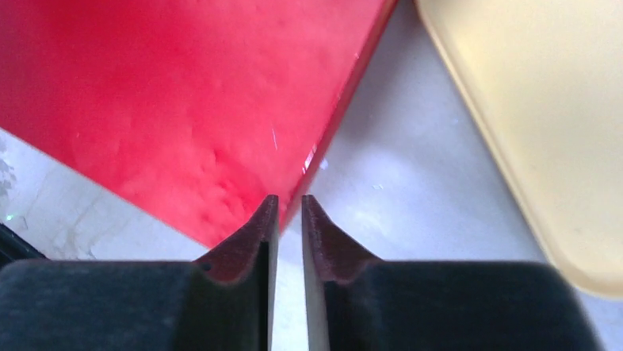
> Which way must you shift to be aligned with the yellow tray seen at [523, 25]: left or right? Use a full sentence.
With respect to the fingers, the yellow tray is located on the right.
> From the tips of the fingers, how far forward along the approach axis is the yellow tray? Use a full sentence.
The along-axis distance from the fingertips to the yellow tray works out to 82 millimetres.
